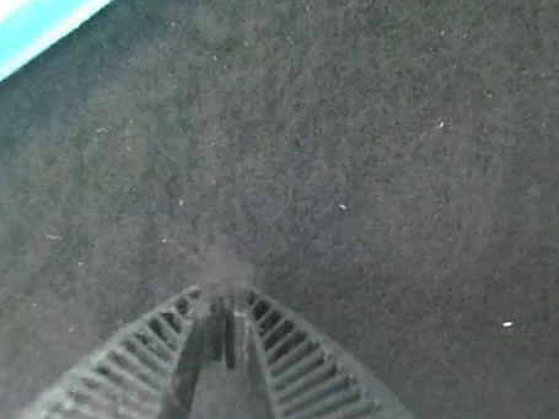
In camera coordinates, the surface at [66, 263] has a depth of 153 millimeters.
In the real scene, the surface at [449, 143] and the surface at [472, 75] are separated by 19 millimeters, point to point.
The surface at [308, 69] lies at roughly 151 millimeters from the camera.
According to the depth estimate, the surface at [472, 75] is 147 millimeters from the camera.
